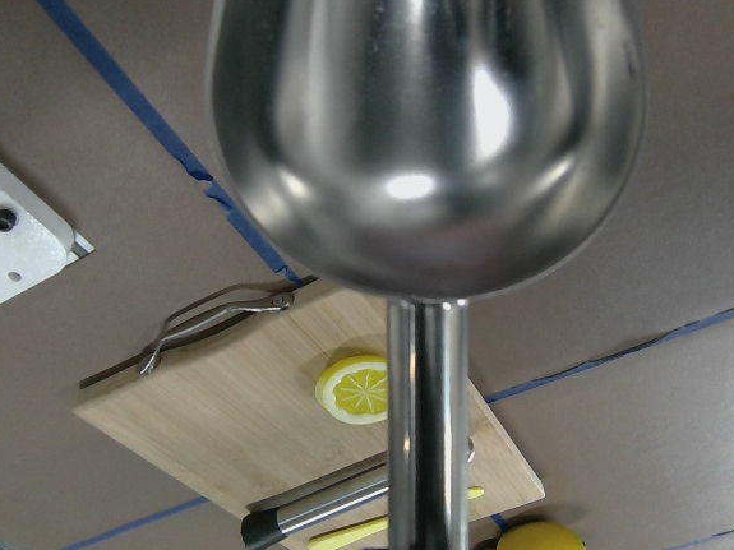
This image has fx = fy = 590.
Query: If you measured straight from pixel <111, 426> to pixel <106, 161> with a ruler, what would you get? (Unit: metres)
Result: 0.208 m
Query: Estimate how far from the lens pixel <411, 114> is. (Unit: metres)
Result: 0.124 m
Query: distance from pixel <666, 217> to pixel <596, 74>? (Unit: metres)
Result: 0.252 m
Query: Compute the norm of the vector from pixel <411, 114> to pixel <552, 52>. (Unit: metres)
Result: 0.034 m
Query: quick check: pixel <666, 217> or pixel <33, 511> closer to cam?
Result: pixel <666, 217>
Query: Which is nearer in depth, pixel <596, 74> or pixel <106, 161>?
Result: pixel <596, 74>
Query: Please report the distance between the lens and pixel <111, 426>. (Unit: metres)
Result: 0.418 m
